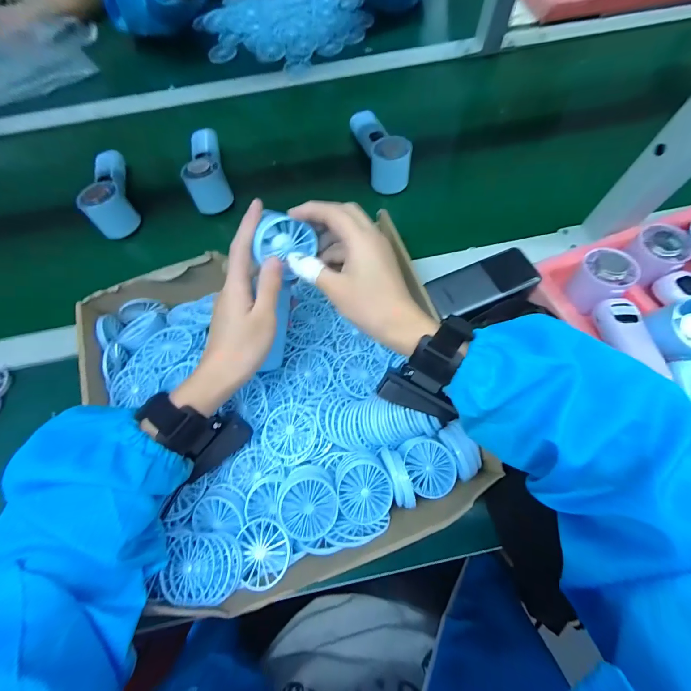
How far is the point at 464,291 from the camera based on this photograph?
380mm

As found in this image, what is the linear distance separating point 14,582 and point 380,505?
255mm

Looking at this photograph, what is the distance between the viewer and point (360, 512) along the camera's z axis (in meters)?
0.303

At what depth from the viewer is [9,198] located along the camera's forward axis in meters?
0.837

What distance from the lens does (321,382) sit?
1.231 ft

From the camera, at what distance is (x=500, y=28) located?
58.3 centimetres

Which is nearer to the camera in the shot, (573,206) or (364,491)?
(364,491)

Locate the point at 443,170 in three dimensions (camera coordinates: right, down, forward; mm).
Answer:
(238, -425, 830)

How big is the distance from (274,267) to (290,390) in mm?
134

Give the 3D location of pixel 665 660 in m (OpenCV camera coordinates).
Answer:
(0.164, 0.161, 0.175)

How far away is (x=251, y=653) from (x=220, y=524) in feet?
1.064

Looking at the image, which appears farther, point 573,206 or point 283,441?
point 573,206

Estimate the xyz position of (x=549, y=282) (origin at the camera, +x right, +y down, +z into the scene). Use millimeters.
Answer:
(236, -73, 396)

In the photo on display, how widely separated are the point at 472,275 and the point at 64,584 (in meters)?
0.434

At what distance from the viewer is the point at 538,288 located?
1.300 ft

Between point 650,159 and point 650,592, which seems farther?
point 650,159

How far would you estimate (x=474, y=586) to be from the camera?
1.381ft

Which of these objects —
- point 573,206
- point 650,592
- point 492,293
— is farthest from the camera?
point 573,206

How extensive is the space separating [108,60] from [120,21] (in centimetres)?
7.1

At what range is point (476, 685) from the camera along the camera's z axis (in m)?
0.257

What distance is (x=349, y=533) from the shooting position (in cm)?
29.4

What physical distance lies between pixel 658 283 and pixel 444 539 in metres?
0.363

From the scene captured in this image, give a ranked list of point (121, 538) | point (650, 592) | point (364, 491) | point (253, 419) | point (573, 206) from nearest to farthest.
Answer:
point (650, 592) → point (121, 538) → point (364, 491) → point (253, 419) → point (573, 206)
